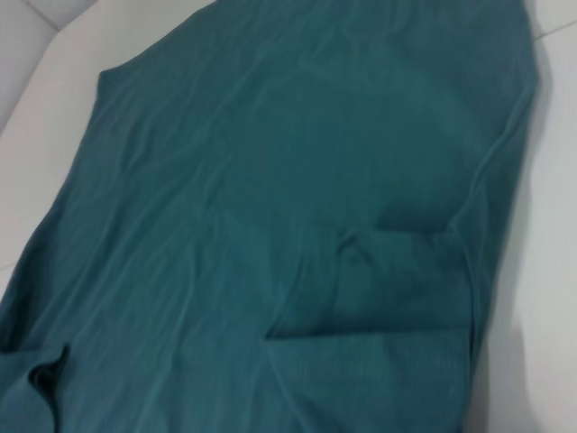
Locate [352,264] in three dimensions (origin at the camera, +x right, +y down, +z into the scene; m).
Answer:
(0.034, 0.026, 0.311)

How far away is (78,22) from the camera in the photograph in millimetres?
1039

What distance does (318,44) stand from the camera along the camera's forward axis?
18.27 inches

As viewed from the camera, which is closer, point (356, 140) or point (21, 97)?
point (356, 140)

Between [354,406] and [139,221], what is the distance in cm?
30.2

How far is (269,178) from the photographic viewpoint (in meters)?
0.41

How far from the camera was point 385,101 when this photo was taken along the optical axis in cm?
37.1

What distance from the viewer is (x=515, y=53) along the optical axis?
12.67 inches

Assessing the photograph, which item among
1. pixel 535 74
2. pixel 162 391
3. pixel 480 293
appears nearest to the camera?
pixel 480 293

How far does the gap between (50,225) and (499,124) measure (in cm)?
48.6

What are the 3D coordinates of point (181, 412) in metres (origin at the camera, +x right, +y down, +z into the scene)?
(-0.068, 0.119, 0.336)

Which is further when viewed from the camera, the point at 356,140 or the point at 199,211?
the point at 199,211

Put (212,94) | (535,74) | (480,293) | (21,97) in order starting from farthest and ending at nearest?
(21,97)
(212,94)
(535,74)
(480,293)

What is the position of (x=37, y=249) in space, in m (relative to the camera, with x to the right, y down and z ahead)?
(-0.269, 0.033, 0.578)

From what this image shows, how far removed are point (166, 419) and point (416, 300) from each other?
17.8 centimetres

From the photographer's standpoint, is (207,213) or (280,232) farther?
(207,213)

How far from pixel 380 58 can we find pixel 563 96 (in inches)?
5.79

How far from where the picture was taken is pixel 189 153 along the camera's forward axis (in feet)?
1.66

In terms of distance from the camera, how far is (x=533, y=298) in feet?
0.79

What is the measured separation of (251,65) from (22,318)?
325 millimetres

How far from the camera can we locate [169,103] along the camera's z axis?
59.2 centimetres

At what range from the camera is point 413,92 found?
1.176 feet

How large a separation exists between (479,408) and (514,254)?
0.237ft
